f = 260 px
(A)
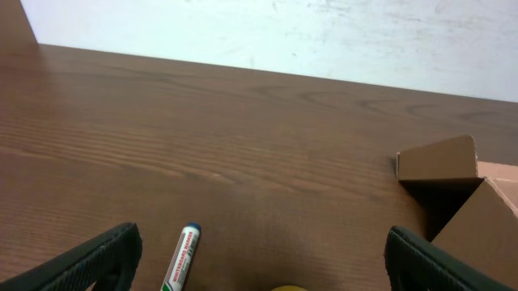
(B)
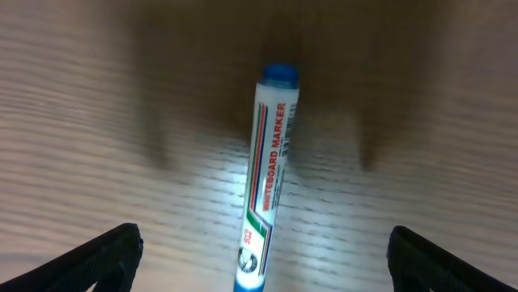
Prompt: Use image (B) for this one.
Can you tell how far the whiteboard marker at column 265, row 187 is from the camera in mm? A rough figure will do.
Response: 108 millimetres.

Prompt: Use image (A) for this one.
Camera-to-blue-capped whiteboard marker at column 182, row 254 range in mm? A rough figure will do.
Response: Estimated at 223 millimetres.

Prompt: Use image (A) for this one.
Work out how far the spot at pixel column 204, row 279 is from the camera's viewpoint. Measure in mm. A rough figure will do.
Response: Depth: 223 millimetres.

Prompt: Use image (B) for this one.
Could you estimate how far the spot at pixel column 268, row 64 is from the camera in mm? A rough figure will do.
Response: 106 millimetres from the camera.

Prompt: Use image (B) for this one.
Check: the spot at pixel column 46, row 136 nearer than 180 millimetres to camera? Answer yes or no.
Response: Yes.

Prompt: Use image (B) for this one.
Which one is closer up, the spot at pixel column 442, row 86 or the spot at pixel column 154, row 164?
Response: Looks like the spot at pixel column 442, row 86.

